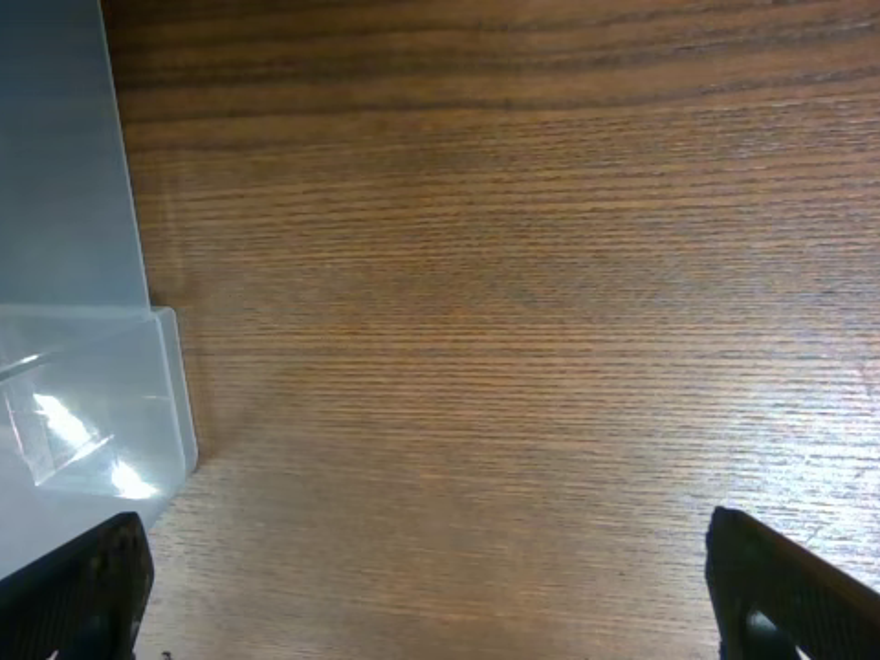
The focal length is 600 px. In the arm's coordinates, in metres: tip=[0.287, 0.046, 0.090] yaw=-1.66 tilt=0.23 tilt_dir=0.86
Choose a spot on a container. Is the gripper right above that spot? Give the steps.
Container: at (13, 433)
Spot straight below the gripper: (474, 345)
Offset right in the picture: about -0.179 m
Offset up in the picture: about -0.046 m
Picture right, in the arm's axes = (cos(yaw), sin(yaw)) = (cos(-1.66), sin(-1.66)) = (-0.089, -0.996)
Picture up, in the arm's axes = (-sin(yaw), cos(yaw)) = (0.996, -0.089)
Move = offset right * picture right + offset up * picture up = -0.179 * (-0.089, -0.996) + (-0.046) * (0.996, -0.089) = (-0.030, 0.182) m
Target = tip + move = (0.287, 0.046) + (-0.030, 0.182) = (0.257, 0.228) m
Length of the move = sqrt((-0.030)^2 + 0.182^2) = 0.184 m
Lined up (within 0.02 m)? 0.184 >= 0.02, so no
